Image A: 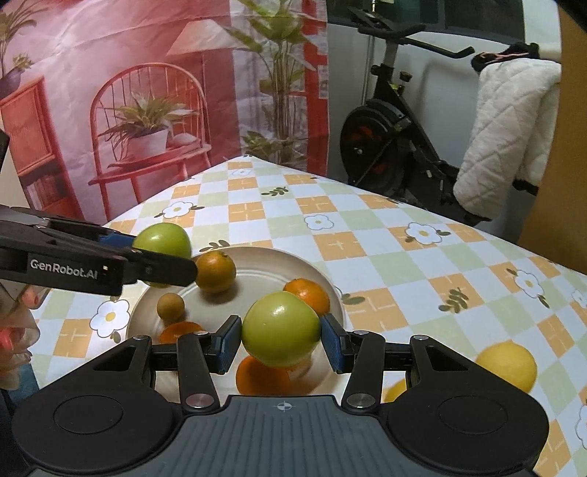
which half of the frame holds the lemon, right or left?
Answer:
Right.
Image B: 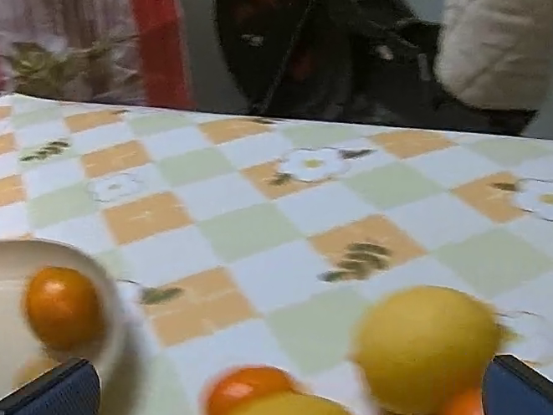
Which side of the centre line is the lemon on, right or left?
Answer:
Right.
